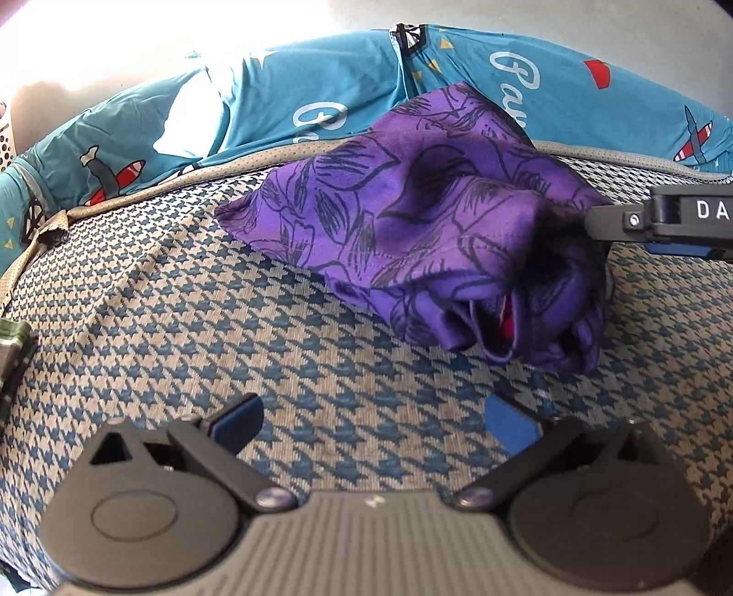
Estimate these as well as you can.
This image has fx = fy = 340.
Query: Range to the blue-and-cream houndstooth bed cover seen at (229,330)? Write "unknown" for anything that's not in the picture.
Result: Roughly 24.9 cm.
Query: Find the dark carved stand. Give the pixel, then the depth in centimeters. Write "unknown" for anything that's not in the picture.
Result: unknown
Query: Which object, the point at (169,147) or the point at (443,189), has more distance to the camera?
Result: The point at (169,147).
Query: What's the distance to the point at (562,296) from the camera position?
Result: Roughly 16.0 cm.
